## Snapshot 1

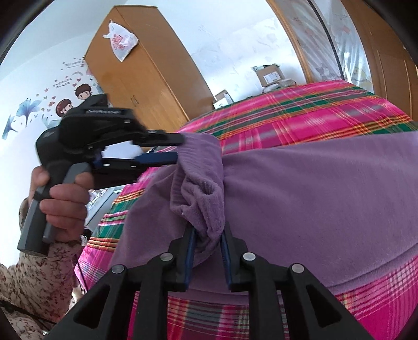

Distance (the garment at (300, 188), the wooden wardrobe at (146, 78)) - 134.6 centimeters
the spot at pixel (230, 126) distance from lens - 39.8 centimeters
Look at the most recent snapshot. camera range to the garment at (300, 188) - 13.6 centimeters
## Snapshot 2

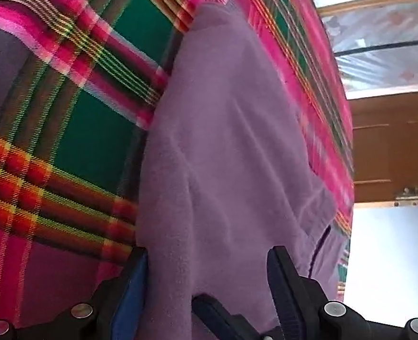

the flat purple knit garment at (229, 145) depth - 17.8 centimeters
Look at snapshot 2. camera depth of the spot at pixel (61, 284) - 10.2 centimeters
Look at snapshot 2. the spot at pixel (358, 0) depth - 120.4 centimeters
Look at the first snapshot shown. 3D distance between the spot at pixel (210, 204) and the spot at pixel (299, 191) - 9.0 centimeters
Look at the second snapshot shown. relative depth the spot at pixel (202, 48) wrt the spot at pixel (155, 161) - 2.8 centimeters
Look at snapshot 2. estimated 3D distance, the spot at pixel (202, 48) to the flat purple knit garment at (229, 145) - 6.0 centimeters
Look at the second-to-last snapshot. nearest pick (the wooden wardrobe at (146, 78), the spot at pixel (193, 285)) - The spot at pixel (193, 285)
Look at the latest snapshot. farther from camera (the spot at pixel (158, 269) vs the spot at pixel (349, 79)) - The spot at pixel (349, 79)
